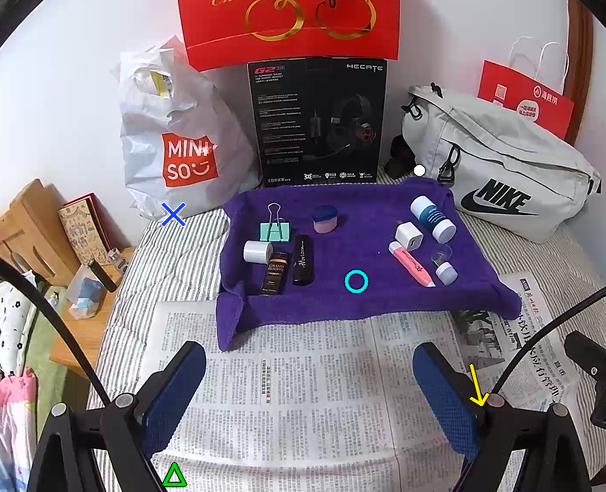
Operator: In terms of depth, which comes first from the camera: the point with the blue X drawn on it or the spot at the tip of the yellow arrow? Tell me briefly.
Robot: The spot at the tip of the yellow arrow.
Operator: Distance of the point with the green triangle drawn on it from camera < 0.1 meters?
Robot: No.
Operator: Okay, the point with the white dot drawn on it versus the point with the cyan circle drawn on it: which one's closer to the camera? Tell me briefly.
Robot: The point with the cyan circle drawn on it is closest.
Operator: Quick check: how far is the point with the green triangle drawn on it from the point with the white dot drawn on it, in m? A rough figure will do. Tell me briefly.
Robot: Just about 0.58 meters.
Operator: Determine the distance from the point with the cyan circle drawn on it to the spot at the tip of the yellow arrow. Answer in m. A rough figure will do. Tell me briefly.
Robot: Straight line: 0.26 meters.
